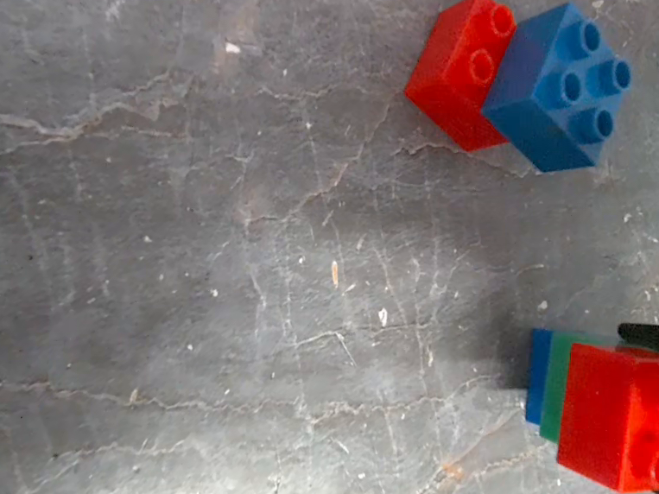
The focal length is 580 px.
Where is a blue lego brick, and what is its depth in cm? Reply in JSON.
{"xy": [563, 78], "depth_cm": 15.6}
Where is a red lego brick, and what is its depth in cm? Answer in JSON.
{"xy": [453, 73], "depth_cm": 16.9}
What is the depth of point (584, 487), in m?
0.22
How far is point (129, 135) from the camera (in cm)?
14.5
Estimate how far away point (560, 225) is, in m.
0.22
